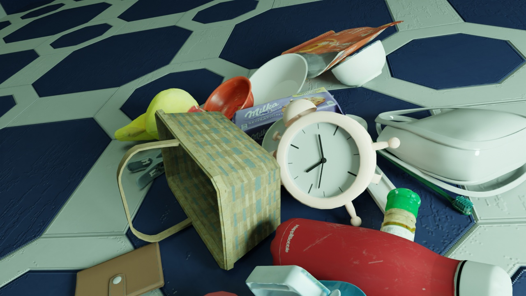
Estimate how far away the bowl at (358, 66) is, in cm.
79.0
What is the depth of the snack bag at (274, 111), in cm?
67.7
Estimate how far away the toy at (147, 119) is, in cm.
77.7
